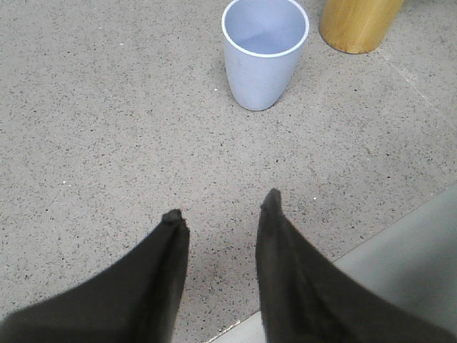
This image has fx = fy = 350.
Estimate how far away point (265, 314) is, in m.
0.106
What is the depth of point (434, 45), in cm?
44.3
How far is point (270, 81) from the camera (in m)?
0.333
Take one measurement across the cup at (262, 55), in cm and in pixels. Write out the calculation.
Actual size ≈ 6.7 cm
Endpoints: (225, 55), (300, 55)
Size in pixels = 300 - 225 = 75 px
